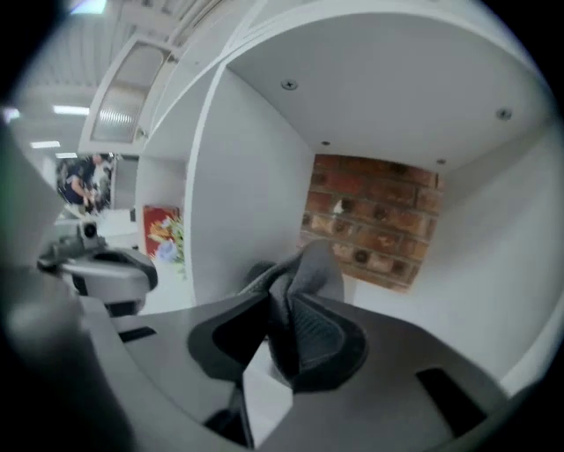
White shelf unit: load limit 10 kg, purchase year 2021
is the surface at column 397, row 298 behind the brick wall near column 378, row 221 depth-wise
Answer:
no
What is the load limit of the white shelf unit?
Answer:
10 kg
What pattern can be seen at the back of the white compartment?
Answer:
It has rows of reddish-brown bricks separated by mortar lines.
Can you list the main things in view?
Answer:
There is a gripper with black fingers, a dark grey soft item, a white shelf unit, a patch of brick, a colourful picture or package, a white-framed door with a glass panel and ceiling lights.
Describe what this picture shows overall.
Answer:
A gripper is reaching into a white cabinet or shelf unit, holding something dark grey and soft between its black fingers. Bricks show through an opening at the back of the unit. To the left are a colourful picture or package, a white-framed door with a glass panel, and a room with ceiling lights.
